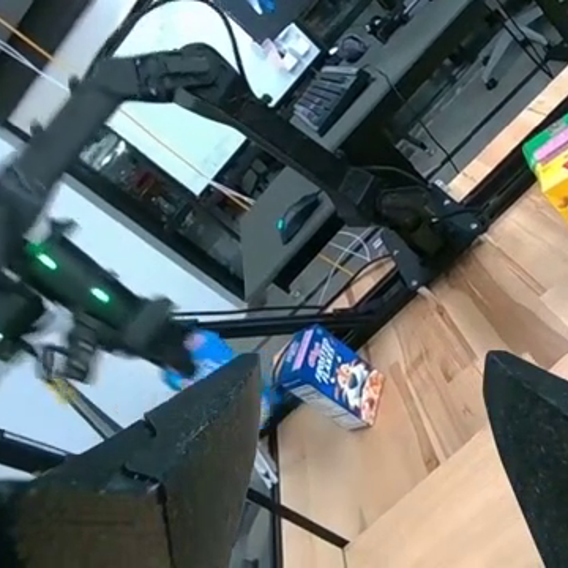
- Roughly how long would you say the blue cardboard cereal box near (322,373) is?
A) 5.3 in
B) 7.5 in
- A) 5.3 in
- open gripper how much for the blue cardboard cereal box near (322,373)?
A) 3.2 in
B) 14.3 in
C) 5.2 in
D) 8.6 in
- A) 3.2 in
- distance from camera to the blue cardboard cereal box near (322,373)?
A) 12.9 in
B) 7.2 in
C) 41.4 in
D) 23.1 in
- D) 23.1 in
